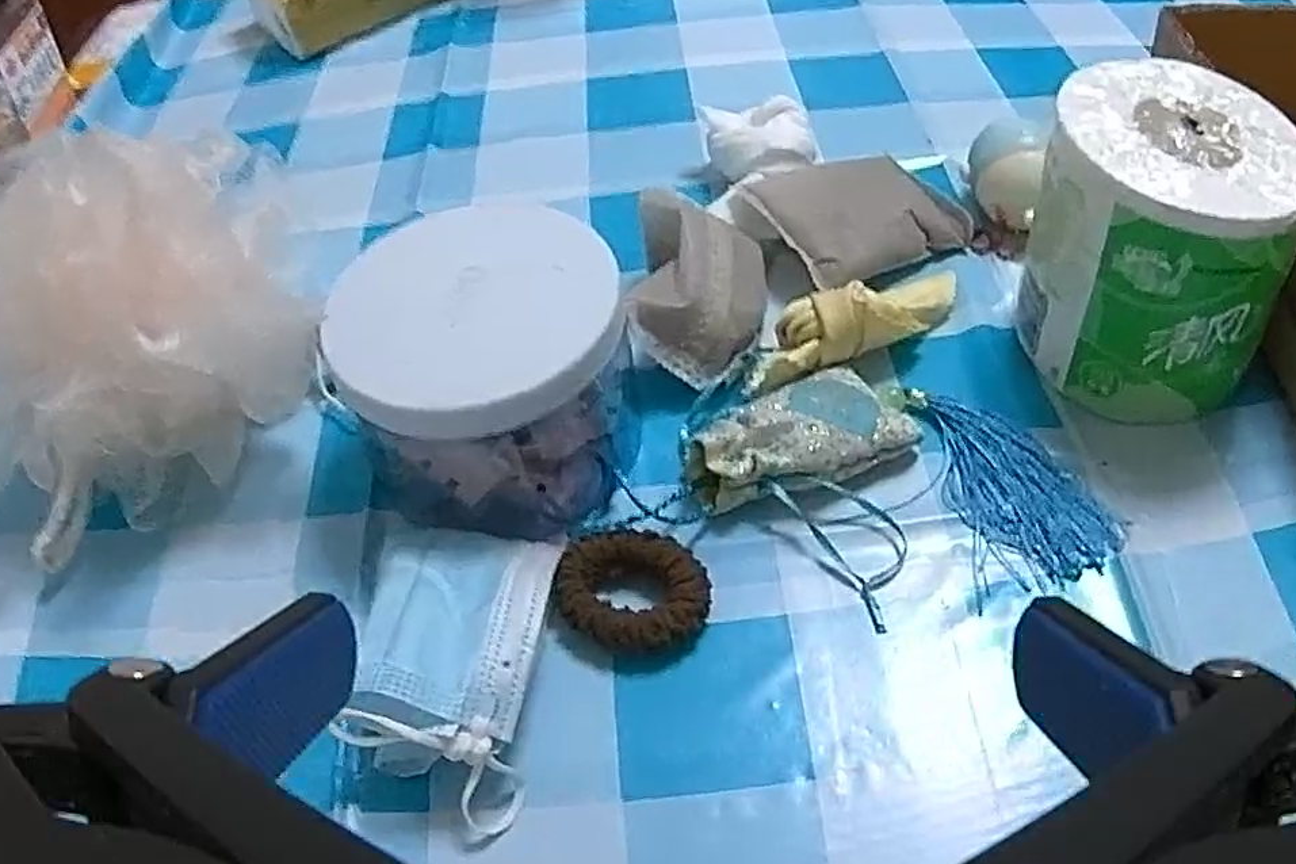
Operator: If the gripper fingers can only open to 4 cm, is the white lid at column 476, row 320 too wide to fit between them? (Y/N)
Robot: Y.
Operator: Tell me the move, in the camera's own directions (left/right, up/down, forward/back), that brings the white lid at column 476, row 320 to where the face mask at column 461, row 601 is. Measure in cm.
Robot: Left: 0.0 cm / down: 7.9 cm / back: 2.4 cm.
